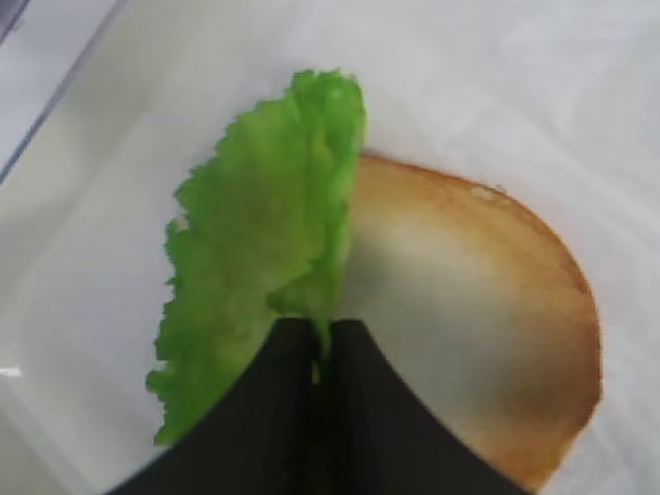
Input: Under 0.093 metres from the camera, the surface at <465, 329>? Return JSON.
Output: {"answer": false}
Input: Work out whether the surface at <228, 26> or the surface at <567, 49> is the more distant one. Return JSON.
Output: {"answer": "surface at <228, 26>"}
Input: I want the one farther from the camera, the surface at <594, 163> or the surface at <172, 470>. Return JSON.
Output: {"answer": "surface at <594, 163>"}
